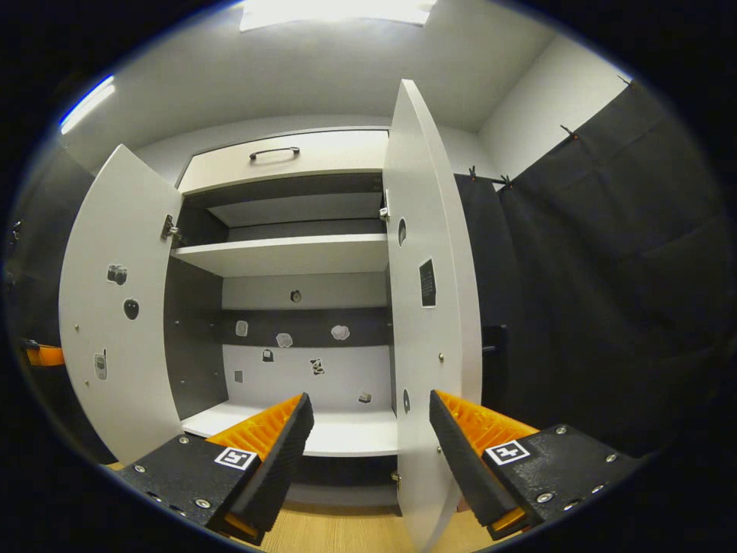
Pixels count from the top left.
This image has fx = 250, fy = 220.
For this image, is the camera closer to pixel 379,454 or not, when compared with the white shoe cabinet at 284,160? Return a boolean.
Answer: true
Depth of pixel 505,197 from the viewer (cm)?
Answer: about 111.1 cm
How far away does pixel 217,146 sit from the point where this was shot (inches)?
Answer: about 19.4 in
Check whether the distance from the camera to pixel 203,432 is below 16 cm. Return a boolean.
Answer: false
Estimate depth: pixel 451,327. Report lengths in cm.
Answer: about 16.0 cm
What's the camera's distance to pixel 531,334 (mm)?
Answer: about 860 mm
